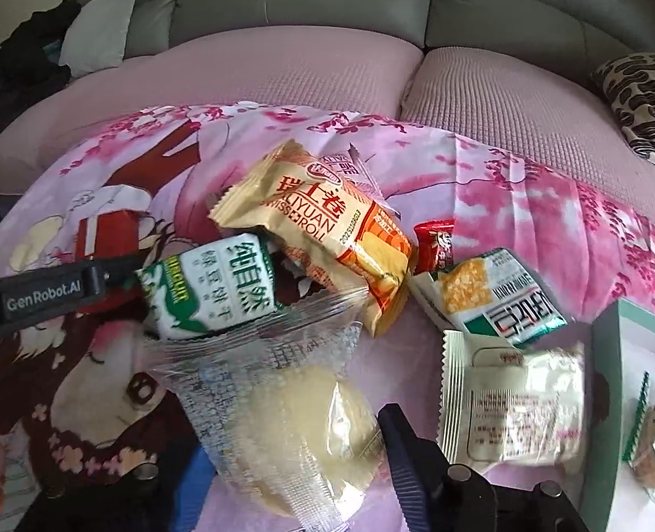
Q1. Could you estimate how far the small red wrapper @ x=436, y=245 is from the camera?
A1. about 16.6 cm

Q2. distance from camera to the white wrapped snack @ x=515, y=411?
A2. about 10.5 cm

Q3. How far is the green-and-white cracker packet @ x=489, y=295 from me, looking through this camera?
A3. about 14.3 cm

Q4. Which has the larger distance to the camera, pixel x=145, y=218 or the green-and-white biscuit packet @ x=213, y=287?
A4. pixel x=145, y=218

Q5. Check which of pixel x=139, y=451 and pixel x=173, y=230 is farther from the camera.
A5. pixel x=173, y=230

